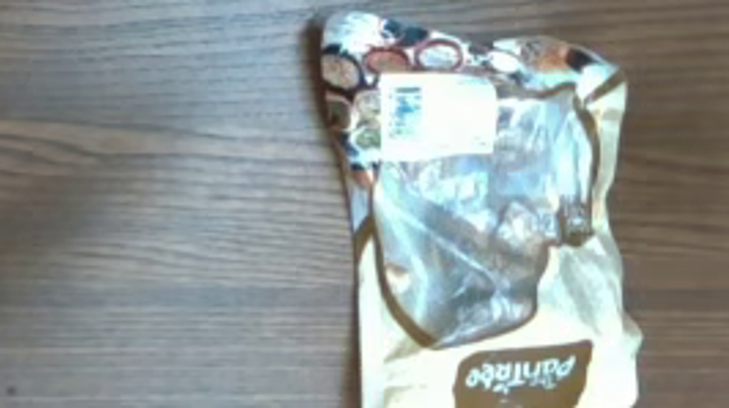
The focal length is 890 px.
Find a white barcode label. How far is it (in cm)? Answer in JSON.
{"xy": [439, 108], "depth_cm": 40.8}
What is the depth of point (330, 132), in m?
0.408
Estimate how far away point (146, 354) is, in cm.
39.6
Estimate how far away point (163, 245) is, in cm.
39.3
